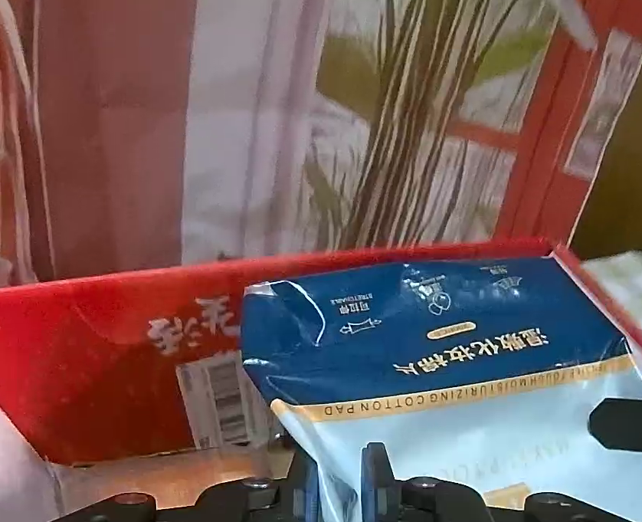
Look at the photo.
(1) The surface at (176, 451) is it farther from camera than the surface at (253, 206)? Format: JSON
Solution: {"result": false}
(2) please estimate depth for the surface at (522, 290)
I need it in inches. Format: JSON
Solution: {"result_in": 8}
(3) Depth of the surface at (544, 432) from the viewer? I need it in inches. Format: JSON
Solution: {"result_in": 7}
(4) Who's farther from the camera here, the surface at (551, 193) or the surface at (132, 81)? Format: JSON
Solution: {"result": "surface at (551, 193)"}
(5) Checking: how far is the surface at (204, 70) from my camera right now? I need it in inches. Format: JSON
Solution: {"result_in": 15}
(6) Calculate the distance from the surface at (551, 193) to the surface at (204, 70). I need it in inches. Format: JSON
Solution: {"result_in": 14}
